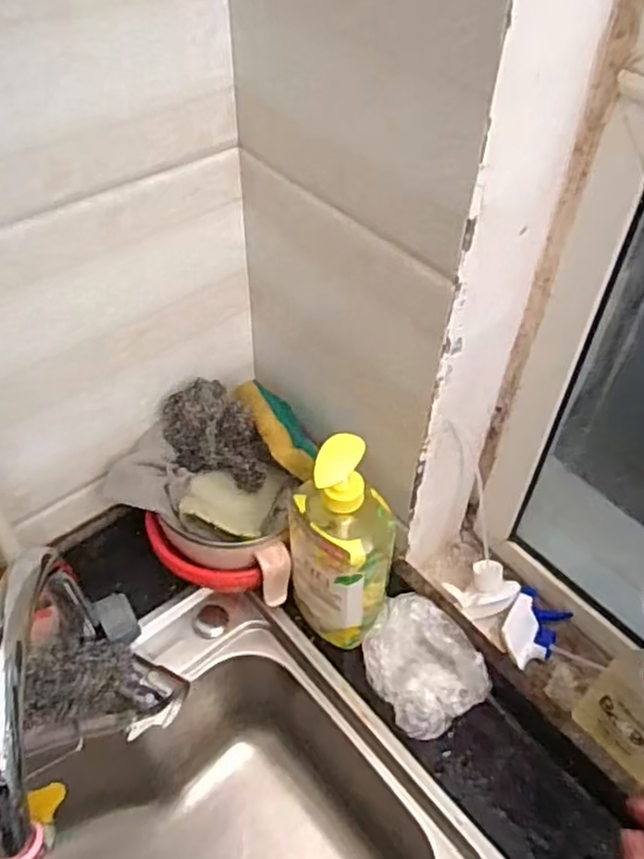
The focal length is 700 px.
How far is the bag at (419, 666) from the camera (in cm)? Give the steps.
Edges: (384, 603), (469, 710)
Actual size ≈ 13.4 cm
Apparent size = √((469 - 384)² + (710 - 603)²) = 137 px
Distance from the camera = focal length · actual size / apparent size = 700 · 13.4 / 137 = 68.5 cm
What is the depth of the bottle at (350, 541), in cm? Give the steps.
Edges: (359, 436), (323, 640)
Actual size ≈ 19.1 cm
Apparent size = √((359 - 323)² + (640 - 436)²) = 207 px
Distance from the camera = focal length · actual size / apparent size = 700 · 19.1 / 207 = 64.6 cm
